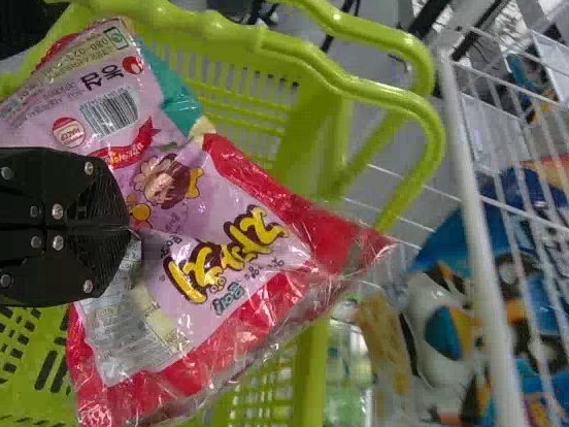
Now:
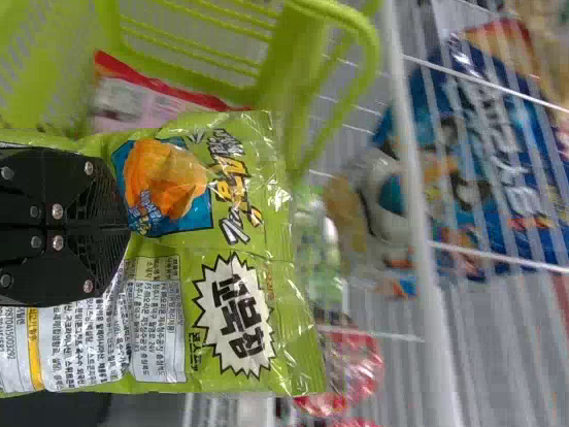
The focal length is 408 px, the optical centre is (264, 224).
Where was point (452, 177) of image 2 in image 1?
[519, 327]
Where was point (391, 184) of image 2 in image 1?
[441, 319]
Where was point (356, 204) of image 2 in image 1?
[398, 335]
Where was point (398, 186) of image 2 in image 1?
[450, 324]
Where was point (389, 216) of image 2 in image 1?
[438, 357]
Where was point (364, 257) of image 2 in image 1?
[405, 400]
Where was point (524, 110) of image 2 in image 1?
out of view
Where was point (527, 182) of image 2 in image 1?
out of view
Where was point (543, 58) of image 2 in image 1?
out of view
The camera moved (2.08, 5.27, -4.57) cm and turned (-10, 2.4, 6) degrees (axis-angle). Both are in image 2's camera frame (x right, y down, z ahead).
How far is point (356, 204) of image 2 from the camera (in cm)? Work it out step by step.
In image 1: (398, 335)
Lens distortion: small
Without the rotation = (398, 335) rotated by (10, -2.4, -6) degrees = (383, 247)
Parallax in y = 247 − 204 = 43 px
Pixels from centre = 247 − 224 = 23 px
Depth = (focal length × move down − pixels from centre × move ahead) / parallax = (408 × 5.27 − 23 × (-4.57)) / 43 = (2150.16 − (-105.11)) / 43 = 2255.27 / 43 = 52.4 cm
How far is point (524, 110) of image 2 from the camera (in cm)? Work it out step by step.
In image 1: out of view, so can't triangulate
Depth by eye ≈ 39.2 cm
